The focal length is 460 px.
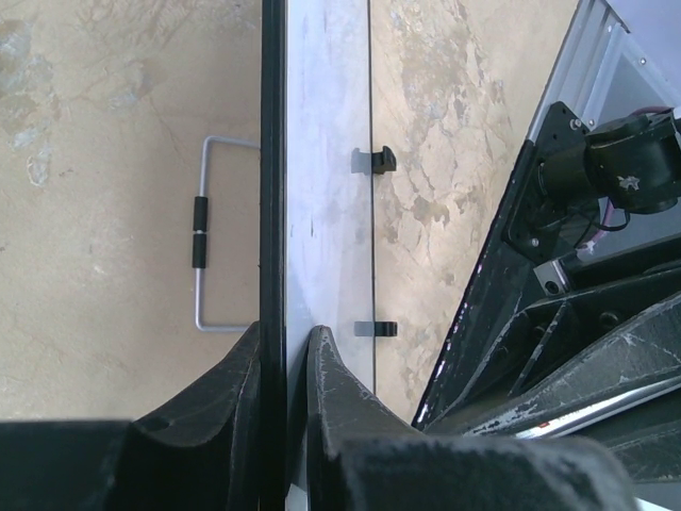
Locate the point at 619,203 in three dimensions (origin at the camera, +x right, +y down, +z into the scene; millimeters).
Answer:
(269, -50, 454)

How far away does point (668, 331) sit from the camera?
0.427 feet

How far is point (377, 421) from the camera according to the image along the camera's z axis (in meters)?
0.076

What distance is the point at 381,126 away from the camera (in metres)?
0.445

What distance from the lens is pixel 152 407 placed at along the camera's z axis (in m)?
0.321

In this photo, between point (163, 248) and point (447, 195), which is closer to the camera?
point (163, 248)

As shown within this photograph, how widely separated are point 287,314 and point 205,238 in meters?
0.260

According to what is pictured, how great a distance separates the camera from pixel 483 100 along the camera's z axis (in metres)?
0.516

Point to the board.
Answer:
[325, 160]

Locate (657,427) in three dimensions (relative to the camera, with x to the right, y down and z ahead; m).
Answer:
(0.089, 0.048, 0.132)

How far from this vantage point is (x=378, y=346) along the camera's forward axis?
42.0cm

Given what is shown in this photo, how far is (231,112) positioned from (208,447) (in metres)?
0.352

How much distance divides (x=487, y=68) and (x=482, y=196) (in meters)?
0.150

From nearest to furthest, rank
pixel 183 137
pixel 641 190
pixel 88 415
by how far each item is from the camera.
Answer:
1. pixel 88 415
2. pixel 183 137
3. pixel 641 190

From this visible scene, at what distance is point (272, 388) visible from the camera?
106 mm

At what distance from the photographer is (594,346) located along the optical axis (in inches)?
5.44

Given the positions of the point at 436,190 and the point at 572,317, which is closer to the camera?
the point at 572,317

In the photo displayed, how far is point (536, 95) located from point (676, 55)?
0.278 m
